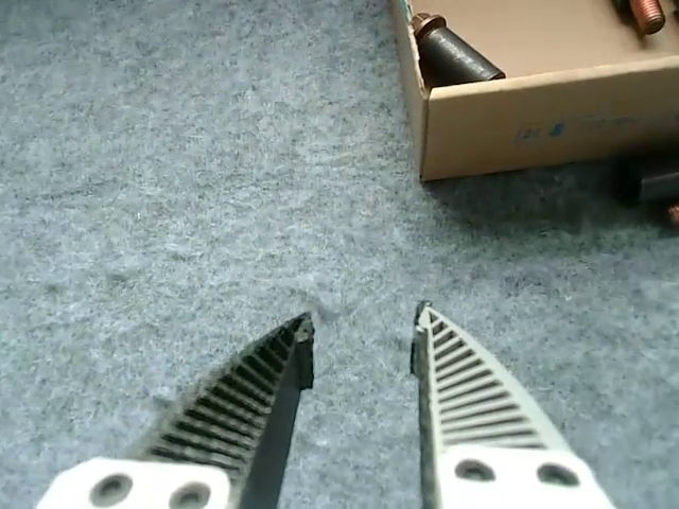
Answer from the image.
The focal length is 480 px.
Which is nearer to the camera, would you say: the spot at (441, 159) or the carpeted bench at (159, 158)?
The spot at (441, 159)

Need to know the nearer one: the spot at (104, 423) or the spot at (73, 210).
The spot at (104, 423)

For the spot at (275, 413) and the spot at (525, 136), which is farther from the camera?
The spot at (525, 136)

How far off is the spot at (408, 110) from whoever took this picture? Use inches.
7.9 in

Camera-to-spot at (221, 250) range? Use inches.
7.6 in

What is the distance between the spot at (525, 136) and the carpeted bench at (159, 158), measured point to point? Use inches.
6.0 in

